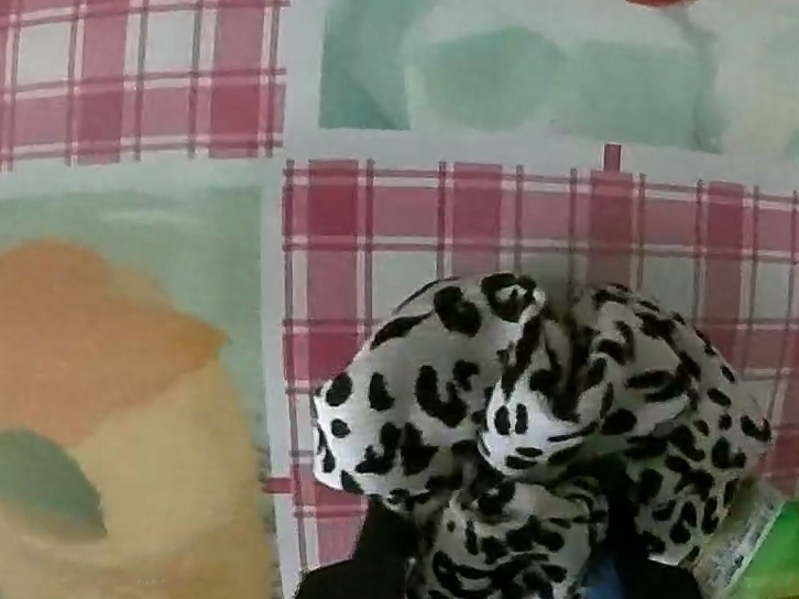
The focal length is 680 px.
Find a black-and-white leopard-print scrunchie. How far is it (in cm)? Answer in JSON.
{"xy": [495, 410], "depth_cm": 10.1}
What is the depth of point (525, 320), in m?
0.104
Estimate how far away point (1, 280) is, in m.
0.096
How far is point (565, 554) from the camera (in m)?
0.102
